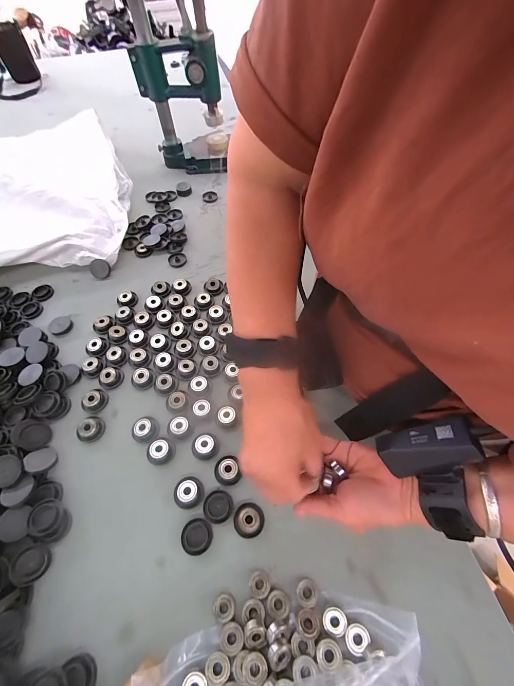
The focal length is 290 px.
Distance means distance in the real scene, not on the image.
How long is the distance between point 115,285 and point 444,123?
0.503 m

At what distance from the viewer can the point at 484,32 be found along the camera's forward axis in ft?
0.321

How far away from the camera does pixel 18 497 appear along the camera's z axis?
314 mm

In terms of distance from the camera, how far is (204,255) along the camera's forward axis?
53.2 centimetres

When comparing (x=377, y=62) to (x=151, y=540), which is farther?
(x=151, y=540)

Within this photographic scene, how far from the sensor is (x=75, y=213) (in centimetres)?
54.5

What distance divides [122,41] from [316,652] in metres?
2.030

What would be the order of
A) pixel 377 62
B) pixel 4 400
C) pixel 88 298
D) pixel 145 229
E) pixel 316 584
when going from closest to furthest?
pixel 377 62 → pixel 316 584 → pixel 4 400 → pixel 88 298 → pixel 145 229

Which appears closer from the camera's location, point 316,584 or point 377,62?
point 377,62

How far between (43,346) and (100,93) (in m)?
0.985

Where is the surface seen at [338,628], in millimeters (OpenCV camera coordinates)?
(73, 254, 258)

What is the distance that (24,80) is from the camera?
1029 millimetres

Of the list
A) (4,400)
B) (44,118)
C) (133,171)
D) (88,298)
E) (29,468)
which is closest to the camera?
(29,468)

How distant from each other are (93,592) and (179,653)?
10.3 centimetres

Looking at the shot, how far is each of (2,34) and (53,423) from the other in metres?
1.373

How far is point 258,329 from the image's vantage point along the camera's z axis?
0.784 feet

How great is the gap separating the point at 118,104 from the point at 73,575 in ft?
3.887

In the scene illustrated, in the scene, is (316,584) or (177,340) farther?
(177,340)

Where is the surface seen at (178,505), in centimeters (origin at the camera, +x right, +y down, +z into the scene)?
(-8.6, 17.9, 31.9)

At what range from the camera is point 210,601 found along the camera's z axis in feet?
0.899

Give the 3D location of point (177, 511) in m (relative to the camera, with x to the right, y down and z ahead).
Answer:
(-0.087, 0.184, 0.316)

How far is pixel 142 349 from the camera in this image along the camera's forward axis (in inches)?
16.36

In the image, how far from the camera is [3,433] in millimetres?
355
